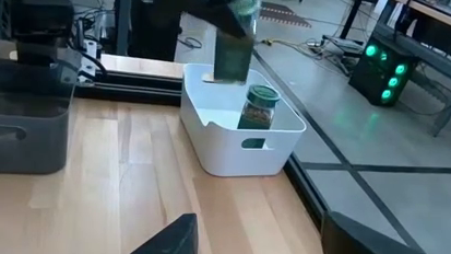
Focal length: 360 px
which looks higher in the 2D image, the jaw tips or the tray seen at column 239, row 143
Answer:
The tray seen at column 239, row 143
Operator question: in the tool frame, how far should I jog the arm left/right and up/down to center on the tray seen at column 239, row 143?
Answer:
Right 0.011 metres / down 0.067 metres
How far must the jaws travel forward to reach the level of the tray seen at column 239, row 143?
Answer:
0.344 metres
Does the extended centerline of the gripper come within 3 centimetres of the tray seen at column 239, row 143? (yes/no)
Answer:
No
